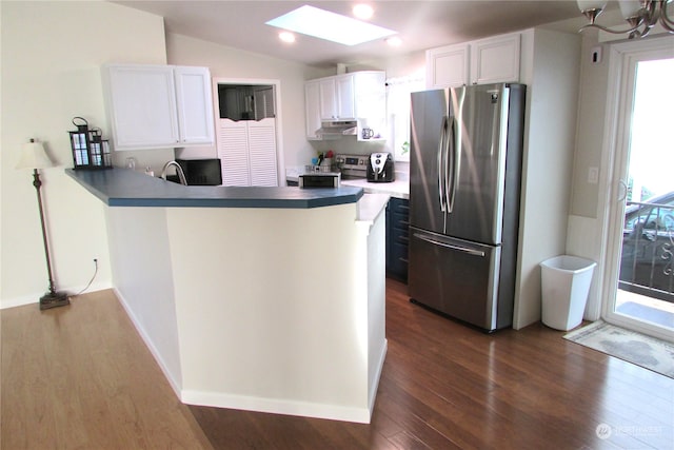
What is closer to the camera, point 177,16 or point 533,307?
point 533,307

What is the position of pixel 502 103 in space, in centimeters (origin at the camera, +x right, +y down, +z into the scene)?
(111, -81, 304)

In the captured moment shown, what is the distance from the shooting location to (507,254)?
3320mm

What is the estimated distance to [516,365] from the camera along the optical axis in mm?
2916

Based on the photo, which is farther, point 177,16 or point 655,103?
point 177,16

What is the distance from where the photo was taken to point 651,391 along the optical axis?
260 centimetres

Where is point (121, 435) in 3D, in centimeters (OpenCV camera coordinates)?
(-108, 105, 228)

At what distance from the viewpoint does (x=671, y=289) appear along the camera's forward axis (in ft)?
10.7

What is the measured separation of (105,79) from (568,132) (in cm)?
385

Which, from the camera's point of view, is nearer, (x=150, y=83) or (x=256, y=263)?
(x=256, y=263)

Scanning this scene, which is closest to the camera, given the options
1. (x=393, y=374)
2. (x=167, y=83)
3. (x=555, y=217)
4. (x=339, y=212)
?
(x=339, y=212)

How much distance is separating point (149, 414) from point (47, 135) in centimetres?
282

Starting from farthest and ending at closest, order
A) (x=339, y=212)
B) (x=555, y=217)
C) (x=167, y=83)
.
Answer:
(x=167, y=83), (x=555, y=217), (x=339, y=212)

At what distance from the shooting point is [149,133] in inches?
163

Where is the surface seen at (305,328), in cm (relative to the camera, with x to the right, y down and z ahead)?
(-16, 53, 236)

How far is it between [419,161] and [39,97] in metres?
3.28

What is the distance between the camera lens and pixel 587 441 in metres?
2.19

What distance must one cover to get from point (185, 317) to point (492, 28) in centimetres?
313

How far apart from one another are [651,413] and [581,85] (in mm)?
2260

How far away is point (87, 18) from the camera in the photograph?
13.1 feet

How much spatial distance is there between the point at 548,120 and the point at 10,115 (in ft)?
14.1

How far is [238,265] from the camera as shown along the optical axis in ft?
7.66

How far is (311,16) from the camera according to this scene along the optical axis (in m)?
4.30
